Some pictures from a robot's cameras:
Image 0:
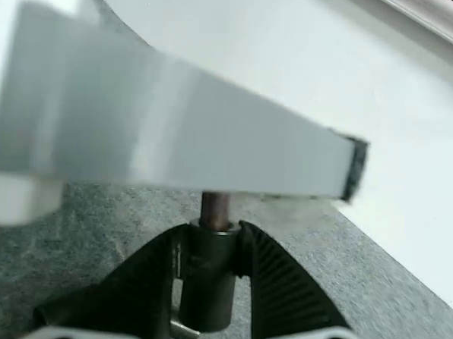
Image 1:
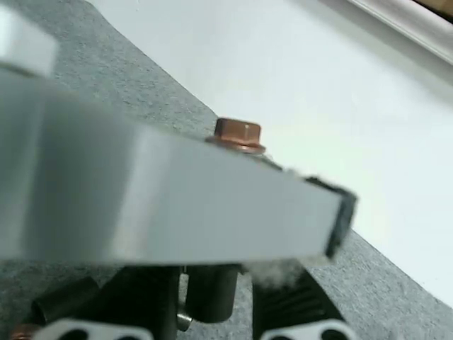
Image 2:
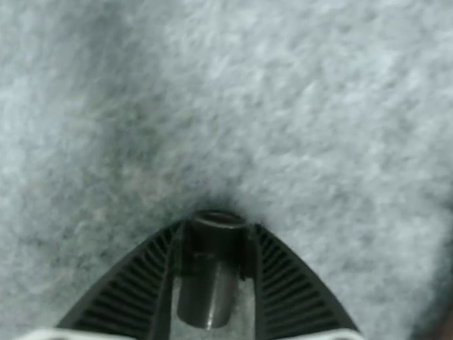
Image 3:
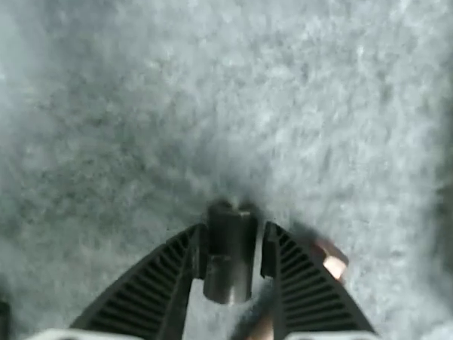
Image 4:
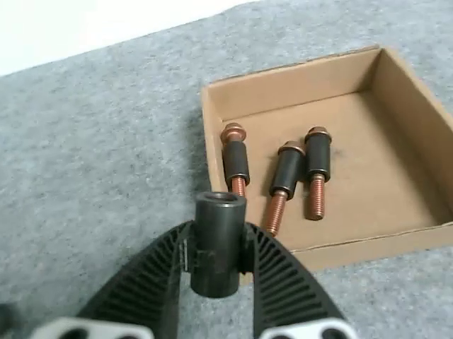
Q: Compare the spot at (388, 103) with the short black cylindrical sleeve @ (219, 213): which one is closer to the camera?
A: the short black cylindrical sleeve @ (219, 213)
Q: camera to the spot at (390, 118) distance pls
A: Looks like 258 millimetres.
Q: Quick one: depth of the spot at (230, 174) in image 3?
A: Its depth is about 125 millimetres.
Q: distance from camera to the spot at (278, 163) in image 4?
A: Looks like 232 millimetres.
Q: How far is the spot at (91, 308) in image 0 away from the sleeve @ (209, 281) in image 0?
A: Estimated: 51 millimetres.
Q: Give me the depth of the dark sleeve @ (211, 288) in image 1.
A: Looks like 112 millimetres.
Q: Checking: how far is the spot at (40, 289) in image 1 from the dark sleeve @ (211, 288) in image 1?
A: My estimate is 139 millimetres.
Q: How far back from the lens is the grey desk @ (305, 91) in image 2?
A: About 107 millimetres.
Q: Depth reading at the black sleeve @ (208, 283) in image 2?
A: The black sleeve @ (208, 283) in image 2 sits about 109 millimetres away.
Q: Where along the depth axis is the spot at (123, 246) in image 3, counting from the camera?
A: Maybe 132 millimetres.
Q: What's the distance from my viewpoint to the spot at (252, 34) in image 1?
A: Approximately 468 millimetres.
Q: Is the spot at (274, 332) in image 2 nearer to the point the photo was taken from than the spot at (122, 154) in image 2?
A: yes
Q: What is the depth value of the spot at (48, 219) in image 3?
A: Roughly 136 millimetres from the viewpoint.
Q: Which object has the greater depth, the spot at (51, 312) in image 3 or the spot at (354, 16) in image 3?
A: I think the spot at (51, 312) in image 3.
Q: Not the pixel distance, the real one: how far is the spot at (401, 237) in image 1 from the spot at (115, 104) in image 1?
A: They're about 411 millimetres apart.
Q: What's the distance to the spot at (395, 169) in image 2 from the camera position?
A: About 102 millimetres.
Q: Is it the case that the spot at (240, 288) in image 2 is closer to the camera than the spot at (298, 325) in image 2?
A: no
